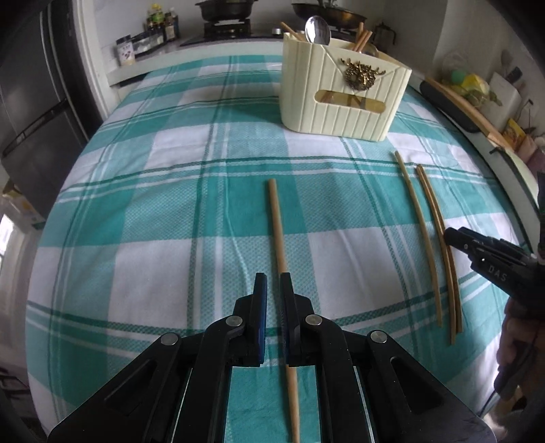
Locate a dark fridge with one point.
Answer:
(30, 103)

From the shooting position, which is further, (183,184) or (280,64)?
(280,64)

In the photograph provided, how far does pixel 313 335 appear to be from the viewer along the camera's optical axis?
69mm

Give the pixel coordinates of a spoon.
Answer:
(318, 30)

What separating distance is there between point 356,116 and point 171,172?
240mm

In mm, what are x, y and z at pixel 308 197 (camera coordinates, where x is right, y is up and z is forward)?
(36, 28, 202)

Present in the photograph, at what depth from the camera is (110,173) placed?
0.213m

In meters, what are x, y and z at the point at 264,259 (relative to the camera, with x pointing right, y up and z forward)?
(-0.005, -0.027, 0.166)

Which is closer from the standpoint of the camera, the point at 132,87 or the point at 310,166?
the point at 310,166

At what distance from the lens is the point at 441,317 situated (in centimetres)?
13.5

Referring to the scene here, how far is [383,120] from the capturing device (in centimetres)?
23.2

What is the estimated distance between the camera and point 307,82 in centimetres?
19.7

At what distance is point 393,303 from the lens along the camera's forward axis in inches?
5.74

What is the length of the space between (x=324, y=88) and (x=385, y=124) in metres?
0.105

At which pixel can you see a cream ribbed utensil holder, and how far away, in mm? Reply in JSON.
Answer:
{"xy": [341, 95], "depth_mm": 209}

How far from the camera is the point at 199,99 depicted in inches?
12.35

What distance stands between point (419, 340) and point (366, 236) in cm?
11.0

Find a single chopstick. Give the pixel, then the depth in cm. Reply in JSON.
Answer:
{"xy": [420, 218], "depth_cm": 19.3}

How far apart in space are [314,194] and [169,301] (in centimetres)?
16.4

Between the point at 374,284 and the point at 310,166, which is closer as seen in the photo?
the point at 374,284

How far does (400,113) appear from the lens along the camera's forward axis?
1.117ft
